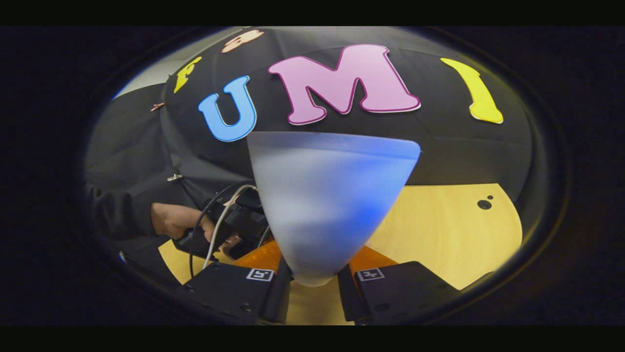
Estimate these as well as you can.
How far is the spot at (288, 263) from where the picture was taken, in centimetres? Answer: 8.9 cm
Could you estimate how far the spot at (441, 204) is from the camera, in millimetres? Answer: 324 mm
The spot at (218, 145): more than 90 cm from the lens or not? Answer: nope
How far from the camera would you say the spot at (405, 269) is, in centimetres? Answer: 6.6 cm
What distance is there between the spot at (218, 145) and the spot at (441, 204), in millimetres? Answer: 836 mm
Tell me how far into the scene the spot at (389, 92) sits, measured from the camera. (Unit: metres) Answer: 0.303 m
